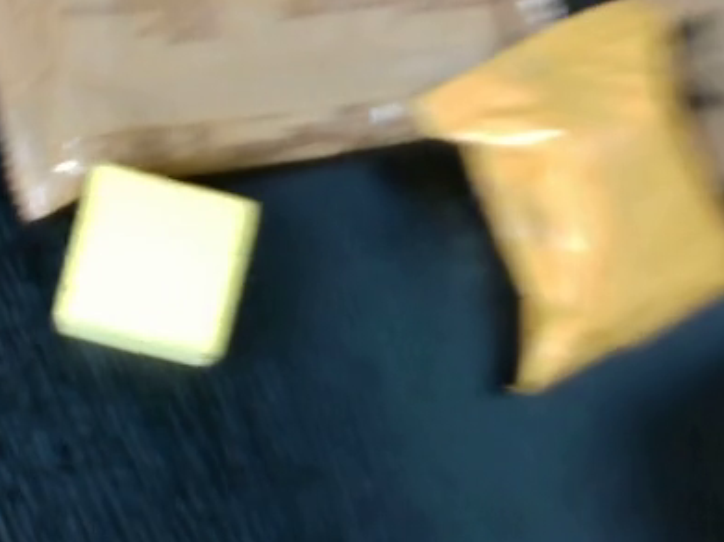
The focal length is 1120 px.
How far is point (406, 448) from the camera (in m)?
0.291
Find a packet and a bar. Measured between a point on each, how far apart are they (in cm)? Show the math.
Packet: pixel (597, 180), depth ≈ 28.6 cm
Bar: pixel (252, 61), depth ≈ 27.7 cm
Gap across the image ≈ 9.1 cm
Depth gap = 28.6 − 27.7 = 0.9 cm
Straight-line distance = √(gap across the image² + depth gap²) = √(9.1² + 0.9²) = 9.1 cm
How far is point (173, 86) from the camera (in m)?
0.272
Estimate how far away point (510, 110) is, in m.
0.284
